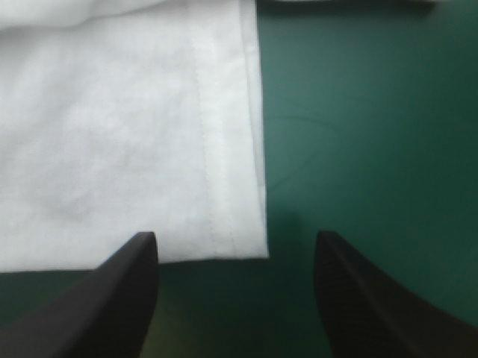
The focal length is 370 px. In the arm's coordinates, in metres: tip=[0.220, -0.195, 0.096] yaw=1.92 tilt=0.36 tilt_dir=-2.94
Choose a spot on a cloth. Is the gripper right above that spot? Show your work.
Cloth: at (131, 121)
Spot straight below the gripper: (237, 245)
Error right in the image ≈ -0.037 m
Error up in the image ≈ 0.047 m
Image right, in the arm's axes = (cos(yaw), sin(yaw)) = (cos(1.92), sin(1.92)) = (-0.342, 0.940)
Image up, in the arm's axes = (-sin(yaw), cos(yaw)) = (-0.940, -0.342)
Move = error right * image right + error up * image up = -0.037 * (-0.342, 0.940) + 0.047 * (-0.940, -0.342) = (-0.032, -0.051) m
Target = tip + move = (0.220, -0.195) + (-0.032, -0.051) = (0.188, -0.246) m
Length of the move = sqrt((-0.032)^2 + (-0.051)^2) = 0.060 m
Lined up (within 0.02 m)? 0.060 >= 0.02, so no
